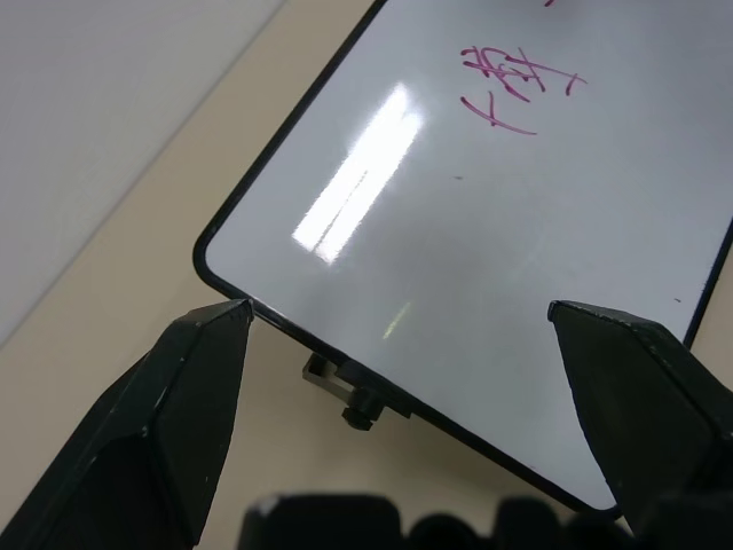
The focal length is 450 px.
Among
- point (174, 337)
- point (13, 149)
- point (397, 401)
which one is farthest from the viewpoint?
point (13, 149)

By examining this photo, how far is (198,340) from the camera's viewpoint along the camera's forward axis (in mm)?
73

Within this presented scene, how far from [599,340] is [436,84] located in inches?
5.06

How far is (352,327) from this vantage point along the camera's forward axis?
15.7 centimetres

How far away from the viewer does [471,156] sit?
175 mm

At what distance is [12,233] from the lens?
0.268 meters

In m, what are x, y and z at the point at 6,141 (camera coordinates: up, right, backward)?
(0.084, -0.224, -0.276)

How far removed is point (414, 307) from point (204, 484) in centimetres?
10.0

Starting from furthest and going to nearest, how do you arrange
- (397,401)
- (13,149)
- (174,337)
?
1. (13,149)
2. (397,401)
3. (174,337)

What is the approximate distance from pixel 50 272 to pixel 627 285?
300 millimetres

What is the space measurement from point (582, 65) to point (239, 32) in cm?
21.4

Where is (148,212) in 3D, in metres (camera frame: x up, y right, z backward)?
(0.038, -0.130, -0.267)

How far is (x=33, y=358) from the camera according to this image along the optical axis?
254mm

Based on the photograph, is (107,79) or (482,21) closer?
(482,21)

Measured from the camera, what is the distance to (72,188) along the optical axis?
0.270 m

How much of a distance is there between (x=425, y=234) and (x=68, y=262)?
219mm

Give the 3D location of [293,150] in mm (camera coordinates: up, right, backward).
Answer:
(46, -27, -164)

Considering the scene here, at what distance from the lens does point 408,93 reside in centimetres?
17.5

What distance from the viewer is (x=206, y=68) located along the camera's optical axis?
0.285 m

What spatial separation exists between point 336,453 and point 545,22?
20.3 centimetres

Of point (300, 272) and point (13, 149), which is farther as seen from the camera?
point (13, 149)

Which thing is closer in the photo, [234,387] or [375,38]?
[234,387]

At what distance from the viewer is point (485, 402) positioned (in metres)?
0.157
